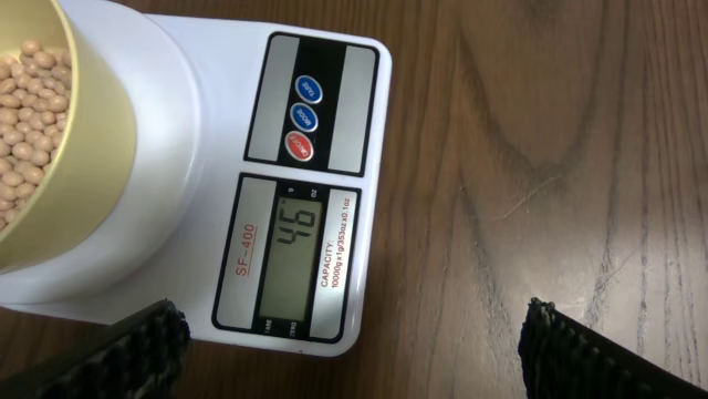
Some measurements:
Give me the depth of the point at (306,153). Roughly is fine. around 17 cm
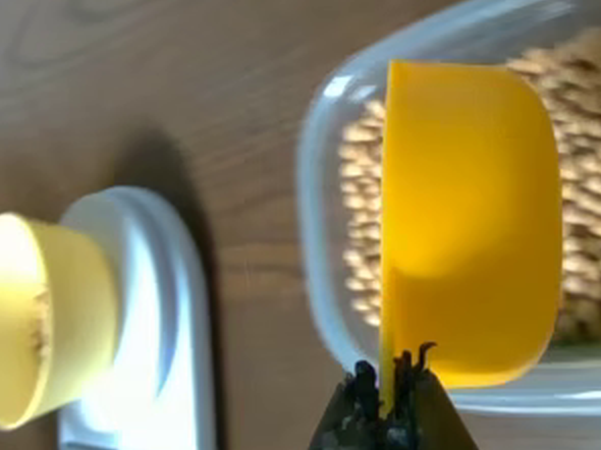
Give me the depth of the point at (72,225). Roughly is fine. around 43 cm
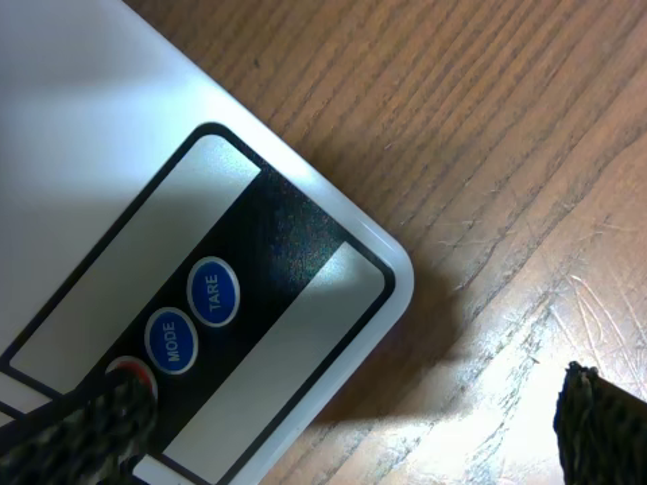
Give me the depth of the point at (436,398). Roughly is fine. around 12 cm
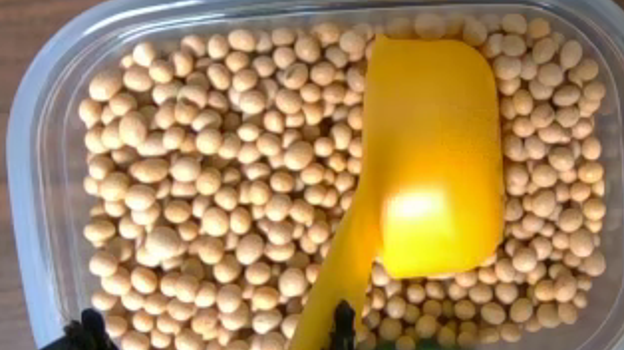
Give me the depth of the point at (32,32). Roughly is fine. around 23 cm
